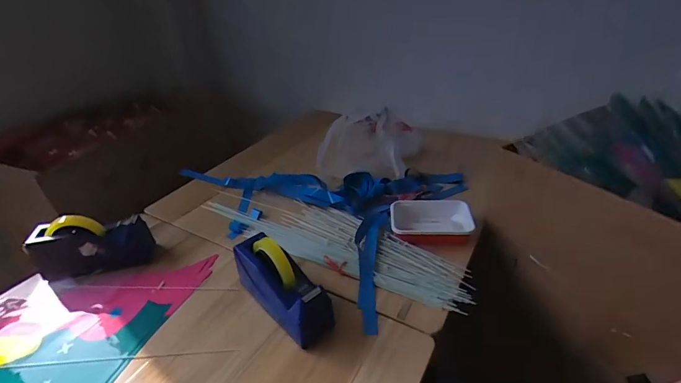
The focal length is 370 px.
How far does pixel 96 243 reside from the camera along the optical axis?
2.417ft

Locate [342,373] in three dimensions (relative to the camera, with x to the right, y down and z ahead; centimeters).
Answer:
(0.2, 27.6, 55.7)

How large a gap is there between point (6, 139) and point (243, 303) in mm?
1020

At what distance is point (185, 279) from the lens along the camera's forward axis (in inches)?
28.84

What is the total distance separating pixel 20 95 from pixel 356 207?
1038mm

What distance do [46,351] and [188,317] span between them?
226 mm

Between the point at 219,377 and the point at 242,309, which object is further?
the point at 242,309

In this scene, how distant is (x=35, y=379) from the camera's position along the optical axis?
570mm

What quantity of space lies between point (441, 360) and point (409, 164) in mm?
639

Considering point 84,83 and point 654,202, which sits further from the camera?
point 84,83

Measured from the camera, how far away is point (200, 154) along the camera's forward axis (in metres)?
1.97

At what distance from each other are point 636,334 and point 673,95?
0.47 m

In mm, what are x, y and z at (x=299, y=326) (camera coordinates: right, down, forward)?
(-62, 208, 565)

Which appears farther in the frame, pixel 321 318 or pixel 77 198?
pixel 77 198

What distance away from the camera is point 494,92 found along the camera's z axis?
0.72 metres

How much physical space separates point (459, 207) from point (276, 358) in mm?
527

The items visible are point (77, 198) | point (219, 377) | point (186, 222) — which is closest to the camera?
point (219, 377)

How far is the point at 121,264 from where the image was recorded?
748 mm

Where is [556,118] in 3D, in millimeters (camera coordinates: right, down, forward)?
(513, -175, 875)

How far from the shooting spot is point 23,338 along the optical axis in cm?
63.7

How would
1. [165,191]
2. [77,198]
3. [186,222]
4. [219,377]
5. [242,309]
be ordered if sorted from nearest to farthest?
1. [219,377]
2. [242,309]
3. [186,222]
4. [77,198]
5. [165,191]

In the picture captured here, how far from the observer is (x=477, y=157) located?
3.626 feet

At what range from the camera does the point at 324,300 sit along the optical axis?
0.58m
